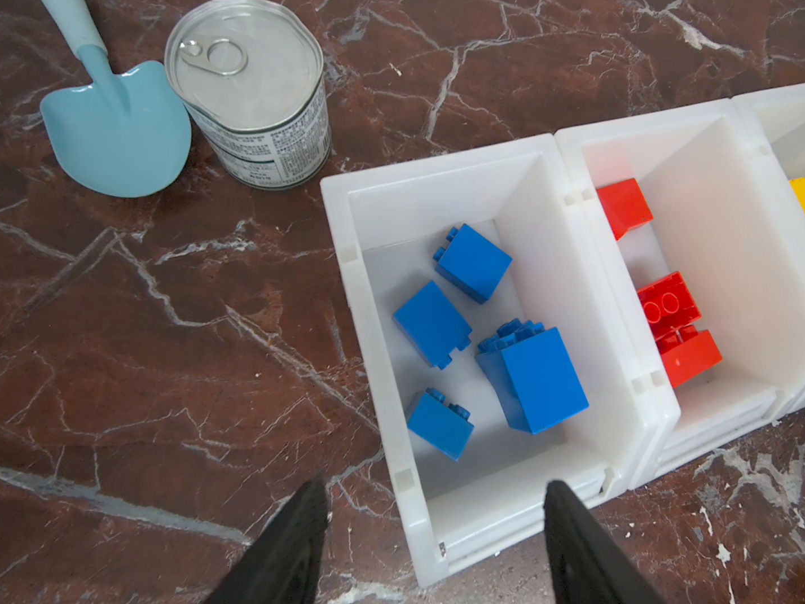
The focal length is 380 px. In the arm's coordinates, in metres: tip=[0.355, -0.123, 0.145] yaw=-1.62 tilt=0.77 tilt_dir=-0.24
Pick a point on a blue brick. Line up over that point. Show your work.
Blue brick: pixel (431, 322)
Spot straight below the gripper: (405, 469)
Error right in the image ≈ 0.022 m
Error up in the image ≈ 0.067 m
Image right, in the arm's axes = (cos(yaw), sin(yaw)) = (cos(-1.62), sin(-1.62)) = (-0.049, -0.999)
Image up, in the arm's axes = (-sin(yaw), cos(yaw)) = (0.999, -0.049)
Move = error right * image right + error up * image up = 0.022 * (-0.049, -0.999) + 0.067 * (0.999, -0.049) = (0.066, -0.025) m
Goal = tip + move = (0.355, -0.123) + (0.066, -0.025) = (0.421, -0.148) m
Length of the move = sqrt(0.066^2 + (-0.025)^2) = 0.071 m
Lined up already (within 0.02 m)? 0.071 >= 0.02, so no
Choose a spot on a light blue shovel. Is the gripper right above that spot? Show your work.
Light blue shovel: pixel (118, 128)
Spot straight below the gripper: (405, 469)
Error right in the image ≈ -0.171 m
Error up in the image ≈ 0.176 m
Image right, in the arm's axes = (cos(yaw), sin(yaw)) = (cos(-1.62), sin(-1.62)) = (-0.049, -0.999)
Image up, in the arm's axes = (-sin(yaw), cos(yaw)) = (0.999, -0.049)
Move = error right * image right + error up * image up = -0.171 * (-0.049, -0.999) + 0.176 * (0.999, -0.049) = (0.184, 0.162) m
Goal = tip + move = (0.355, -0.123) + (0.184, 0.162) = (0.539, 0.039) m
Length of the move = sqrt(0.184^2 + 0.162^2) = 0.245 m
Lined up (within 0.02 m)? 0.245 >= 0.02, so no
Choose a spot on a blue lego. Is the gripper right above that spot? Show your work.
Blue lego: pixel (472, 263)
Spot straight below the gripper: (405, 469)
Error right in the image ≈ 0.048 m
Error up in the image ≈ 0.102 m
Image right, in the arm's axes = (cos(yaw), sin(yaw)) = (cos(-1.62), sin(-1.62)) = (-0.049, -0.999)
Image up, in the arm's axes = (-sin(yaw), cos(yaw)) = (0.999, -0.049)
Move = error right * image right + error up * image up = 0.048 * (-0.049, -0.999) + 0.102 * (0.999, -0.049) = (0.100, -0.053) m
Goal = tip + move = (0.355, -0.123) + (0.100, -0.053) = (0.455, -0.176) m
Length of the move = sqrt(0.100^2 + (-0.053)^2) = 0.113 m
Lined up (within 0.02 m)? 0.113 >= 0.02, so no
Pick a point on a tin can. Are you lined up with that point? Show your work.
Tin can: pixel (242, 51)
Spot straight below the gripper: (405, 469)
Error right in the image ≈ -0.087 m
Error up in the image ≈ 0.191 m
Image right, in the arm's axes = (cos(yaw), sin(yaw)) = (cos(-1.62), sin(-1.62)) = (-0.049, -0.999)
Image up, in the arm's axes = (-sin(yaw), cos(yaw)) = (0.999, -0.049)
Move = error right * image right + error up * image up = -0.087 * (-0.049, -0.999) + 0.191 * (0.999, -0.049) = (0.195, 0.078) m
Goal = tip + move = (0.355, -0.123) + (0.195, 0.078) = (0.550, -0.045) m
Length of the move = sqrt(0.195^2 + 0.078^2) = 0.210 m
Lined up (within 0.02 m)? 0.210 >= 0.02, so no
